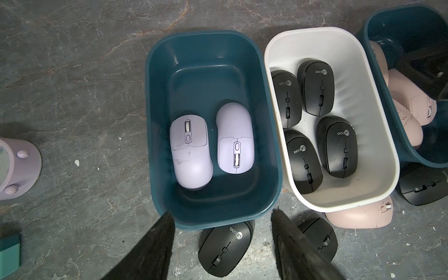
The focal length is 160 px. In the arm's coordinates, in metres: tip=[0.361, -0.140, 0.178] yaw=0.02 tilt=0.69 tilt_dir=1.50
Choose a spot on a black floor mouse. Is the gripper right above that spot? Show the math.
Black floor mouse: at (227, 240)
Spot straight below the gripper: (216, 190)
Offset right in the picture ~ 0.015 m
Offset up in the picture ~ -0.060 m
Picture right, in the arm's axes = (cos(yaw), sin(yaw)) = (cos(0.02), sin(0.02)) = (1.000, 0.020)
Picture up, in the arm's axes = (-sin(yaw), cos(yaw)) = (-0.020, 1.000)
Move = offset right * picture right + offset up * picture up = 0.015 * (1.000, 0.020) + (-0.060) * (-0.020, 1.000) = (0.016, -0.060) m
Goal = tip + move = (0.361, -0.140) + (0.016, -0.060) = (0.377, -0.200) m
Distance to move = sqrt(0.016**2 + (-0.060)**2) = 0.062 m
Lined up (within 0.02 m)? 0.062 >= 0.02, so no
